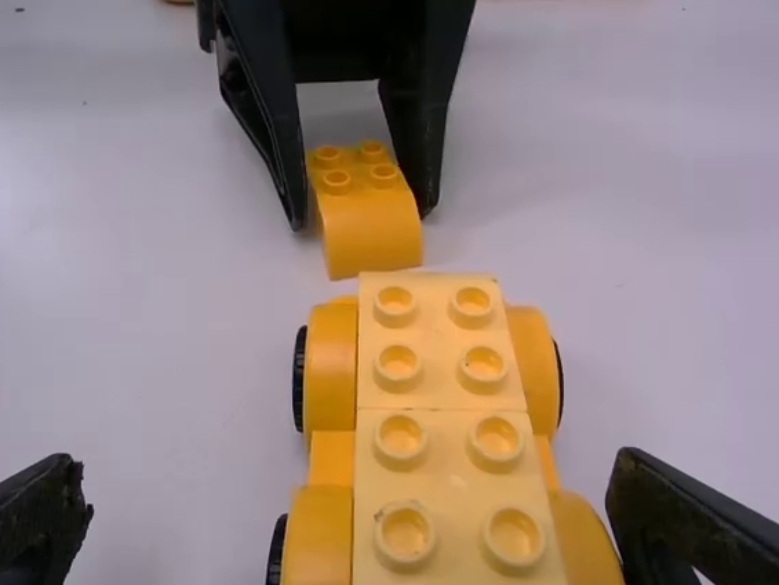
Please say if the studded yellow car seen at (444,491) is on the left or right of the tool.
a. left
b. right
b.
